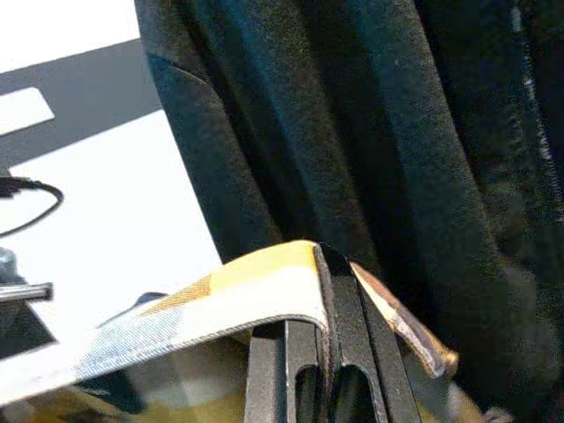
For the surface at (266,397) versus the surface at (133,333), closer to the camera is the surface at (266,397).
The range from the camera to the surface at (221,331) is seven centimetres.
The depth at the surface at (245,306) is eight centimetres.
